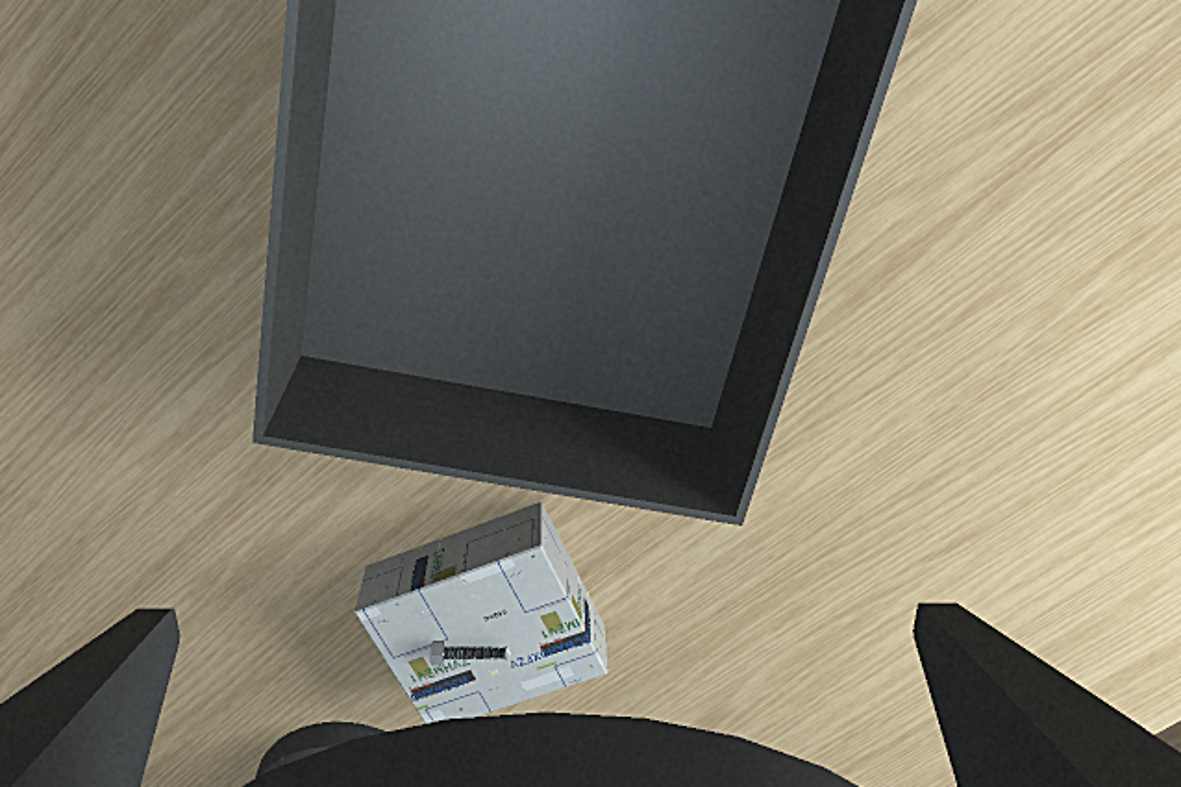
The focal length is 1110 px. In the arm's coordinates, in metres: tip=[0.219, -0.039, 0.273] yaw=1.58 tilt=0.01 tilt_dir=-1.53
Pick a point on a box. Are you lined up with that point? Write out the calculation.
Box: pixel (484, 606)
Spot straight below the gripper: (546, 145)
Offset right in the image ≈ -0.027 m
Offset up in the image ≈ -0.182 m
Image right, in the arm's axes = (cos(yaw), sin(yaw)) = (cos(1.58), sin(1.58)) = (-0.009, 1.000)
Image up, in the arm's axes = (-sin(yaw), cos(yaw)) = (-1.000, -0.009)
Move = offset right · image right + offset up · image up = -0.027 · (-0.009, 1.000) + (-0.182) · (-1.000, -0.009) = (0.182, -0.025) m
Target = tip + move = (0.219, -0.039) + (0.182, -0.025) = (0.401, -0.064) m
Length of the move = √(0.182² + (-0.025)²) = 0.184 m
Lined up (within 0.02 m)? 0.184 ≥ 0.02, so no
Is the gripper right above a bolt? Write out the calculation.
Bolt: pixel (461, 652)
Spot straight below the gripper: (546, 145)
Offset right in the image ≈ -0.036 m
Offset up in the image ≈ -0.201 m
Image right, in the arm's axes = (cos(yaw), sin(yaw)) = (cos(1.58), sin(1.58)) = (-0.009, 1.000)
Image up, in the arm's axes = (-sin(yaw), cos(yaw)) = (-1.000, -0.009)
Move = offset right · image right + offset up · image up = -0.036 · (-0.009, 1.000) + (-0.201) · (-1.000, -0.009) = (0.201, -0.034) m
Target = tip + move = (0.219, -0.039) + (0.201, -0.034) = (0.420, -0.073) m
Length of the move = √(0.201² + (-0.034)²) = 0.204 m
Lined up (within 0.02 m)? 0.204 ≥ 0.02, so no
